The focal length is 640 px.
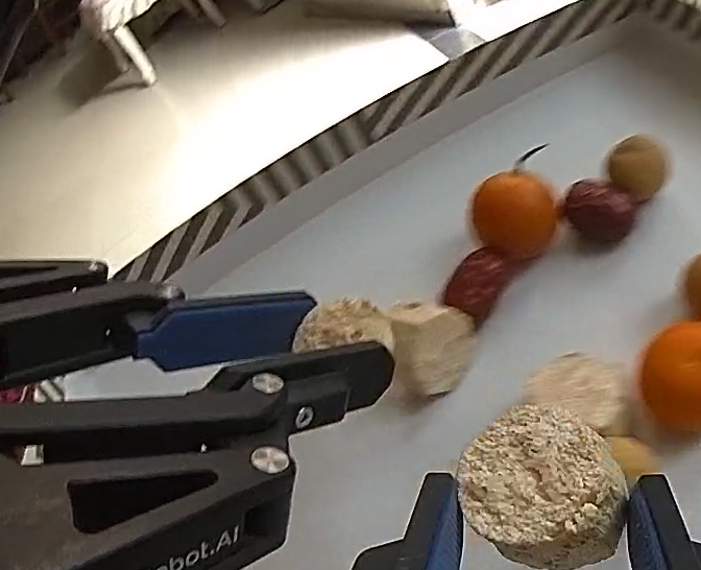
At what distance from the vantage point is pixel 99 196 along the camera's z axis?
7.343 ft

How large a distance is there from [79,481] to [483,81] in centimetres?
23.9

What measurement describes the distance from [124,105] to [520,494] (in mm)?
2902

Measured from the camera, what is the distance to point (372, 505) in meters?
0.196

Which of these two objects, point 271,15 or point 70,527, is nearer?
point 70,527

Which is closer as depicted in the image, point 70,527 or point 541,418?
point 70,527

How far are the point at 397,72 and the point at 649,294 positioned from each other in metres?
1.773

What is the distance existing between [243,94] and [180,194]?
469 mm

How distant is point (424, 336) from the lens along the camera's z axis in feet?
0.633

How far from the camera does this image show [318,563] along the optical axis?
0.192 m

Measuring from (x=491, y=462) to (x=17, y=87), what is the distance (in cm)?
492.9

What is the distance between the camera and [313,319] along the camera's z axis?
0.186 meters

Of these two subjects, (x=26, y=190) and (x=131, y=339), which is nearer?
(x=131, y=339)

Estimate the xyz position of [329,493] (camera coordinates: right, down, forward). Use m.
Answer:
(-0.009, 0.068, 0.206)

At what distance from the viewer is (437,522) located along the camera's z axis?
10.1 centimetres

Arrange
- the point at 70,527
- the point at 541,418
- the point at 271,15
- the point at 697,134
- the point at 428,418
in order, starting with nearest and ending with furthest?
the point at 70,527 < the point at 541,418 < the point at 428,418 < the point at 697,134 < the point at 271,15

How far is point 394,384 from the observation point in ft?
0.718

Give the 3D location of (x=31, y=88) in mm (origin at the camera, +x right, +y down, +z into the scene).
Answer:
(-2223, -1302, 3829)

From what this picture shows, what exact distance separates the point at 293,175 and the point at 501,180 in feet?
0.320

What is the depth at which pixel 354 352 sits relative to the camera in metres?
0.159

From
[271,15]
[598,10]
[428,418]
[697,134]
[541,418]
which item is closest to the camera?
[541,418]

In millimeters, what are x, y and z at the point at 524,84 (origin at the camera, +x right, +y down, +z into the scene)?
(76, -94, 280)

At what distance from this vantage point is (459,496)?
0.113 meters
